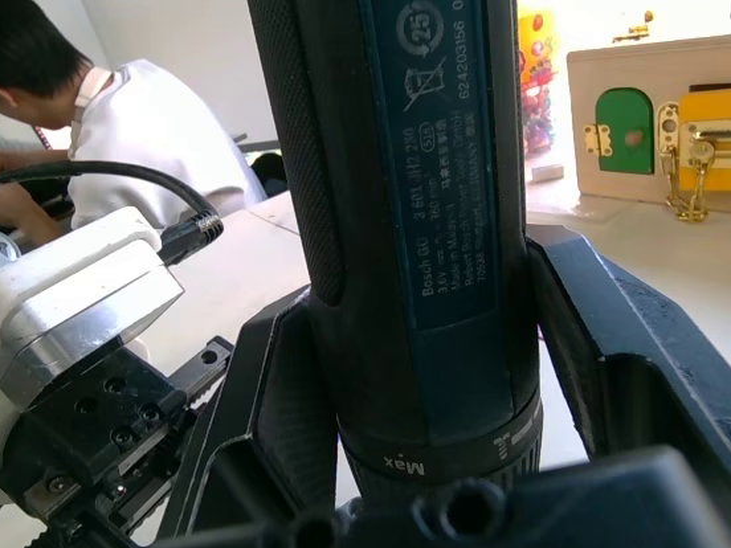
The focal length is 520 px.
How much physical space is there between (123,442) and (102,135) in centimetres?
91.8

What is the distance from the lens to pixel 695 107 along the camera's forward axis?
337mm

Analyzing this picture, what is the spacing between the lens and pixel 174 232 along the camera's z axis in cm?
16.9

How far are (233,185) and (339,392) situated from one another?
95.4 cm

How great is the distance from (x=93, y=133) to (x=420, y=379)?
1.001 m

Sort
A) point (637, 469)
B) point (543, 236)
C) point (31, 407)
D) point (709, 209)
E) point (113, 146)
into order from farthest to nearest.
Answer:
point (113, 146) → point (709, 209) → point (31, 407) → point (543, 236) → point (637, 469)

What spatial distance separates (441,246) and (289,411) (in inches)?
1.21

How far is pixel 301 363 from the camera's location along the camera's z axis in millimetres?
79

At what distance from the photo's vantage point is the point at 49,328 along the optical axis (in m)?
0.110

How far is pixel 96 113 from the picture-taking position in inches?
36.46

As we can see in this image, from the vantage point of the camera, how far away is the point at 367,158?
0.198 ft

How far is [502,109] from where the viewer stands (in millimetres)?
63

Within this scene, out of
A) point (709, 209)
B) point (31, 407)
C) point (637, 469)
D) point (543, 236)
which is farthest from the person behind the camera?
point (709, 209)

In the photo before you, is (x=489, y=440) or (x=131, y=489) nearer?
(x=489, y=440)

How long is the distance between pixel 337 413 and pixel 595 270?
4.6 cm

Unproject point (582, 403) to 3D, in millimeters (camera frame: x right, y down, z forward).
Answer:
(26, 16, 63)

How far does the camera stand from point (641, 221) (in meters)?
0.370

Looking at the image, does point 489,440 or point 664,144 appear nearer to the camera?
point 489,440

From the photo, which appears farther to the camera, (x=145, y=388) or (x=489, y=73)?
(x=145, y=388)

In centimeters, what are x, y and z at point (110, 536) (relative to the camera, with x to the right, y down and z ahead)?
(-6.5, 6.6, 13.2)

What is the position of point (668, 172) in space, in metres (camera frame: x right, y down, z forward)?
(0.224, -0.075, 0.375)

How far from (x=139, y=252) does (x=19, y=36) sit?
98.8cm

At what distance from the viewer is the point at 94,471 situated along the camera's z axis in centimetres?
12.6
